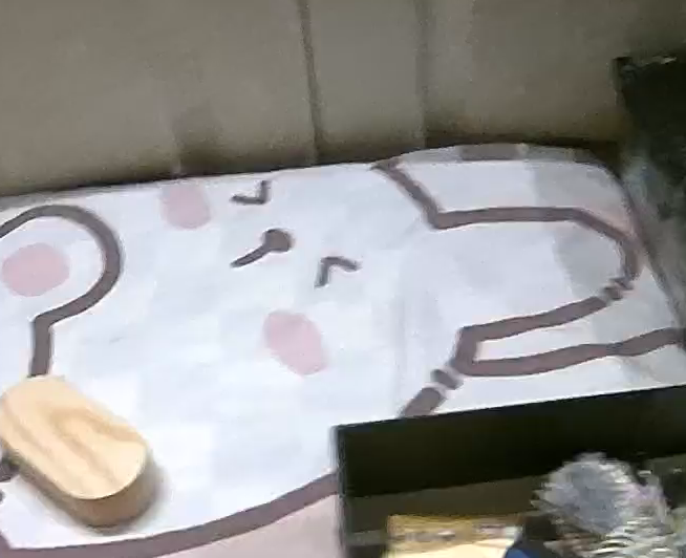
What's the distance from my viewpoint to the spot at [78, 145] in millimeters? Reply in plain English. It's 494 mm away.
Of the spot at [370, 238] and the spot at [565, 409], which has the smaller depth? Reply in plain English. That would be the spot at [565, 409].
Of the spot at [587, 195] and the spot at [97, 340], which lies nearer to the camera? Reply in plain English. The spot at [97, 340] is nearer the lens.
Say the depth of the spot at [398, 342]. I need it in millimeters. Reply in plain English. Maybe 395 mm.
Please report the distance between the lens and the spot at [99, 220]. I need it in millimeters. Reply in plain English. It's roughly 479 mm from the lens.
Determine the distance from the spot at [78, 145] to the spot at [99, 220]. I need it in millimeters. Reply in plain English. My estimate is 58 mm.
